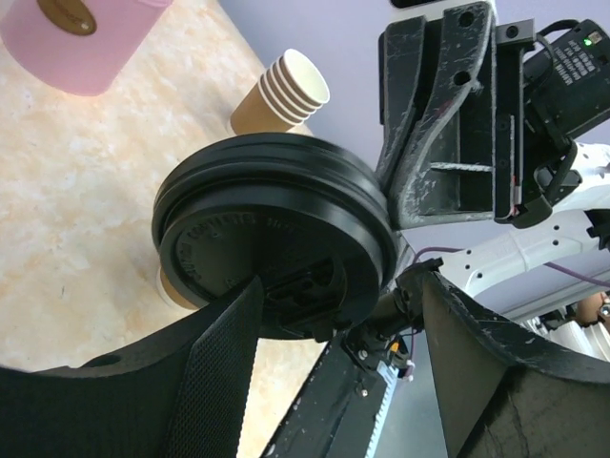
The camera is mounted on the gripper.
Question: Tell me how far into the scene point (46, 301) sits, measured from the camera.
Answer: 13.4 inches

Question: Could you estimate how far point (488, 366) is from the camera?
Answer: 3.1 inches

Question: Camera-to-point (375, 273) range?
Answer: 5.2 inches

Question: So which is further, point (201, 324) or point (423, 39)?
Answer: point (423, 39)

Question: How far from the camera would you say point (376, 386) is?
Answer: 22.7 inches

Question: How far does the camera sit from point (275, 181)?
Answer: 4.9 inches

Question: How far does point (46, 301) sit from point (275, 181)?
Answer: 11.7 inches

